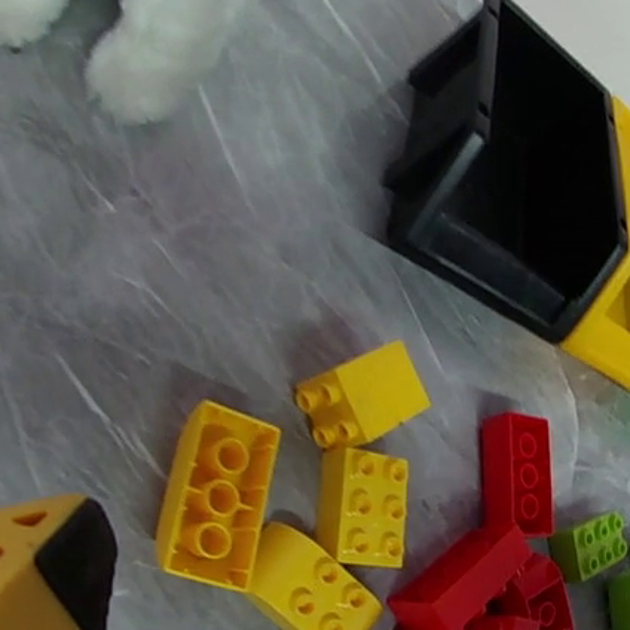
Q: From the camera's perspective, should a hand pushing the orange-yellow studded plastic brick at 222,470 sideways away from the gripper start on its left or right side?
A: right
Q: Drag the black bin at 502,180 horizontally toward the nearest side edge of the frame. Which of its sides is at the front, right or left?
A: right
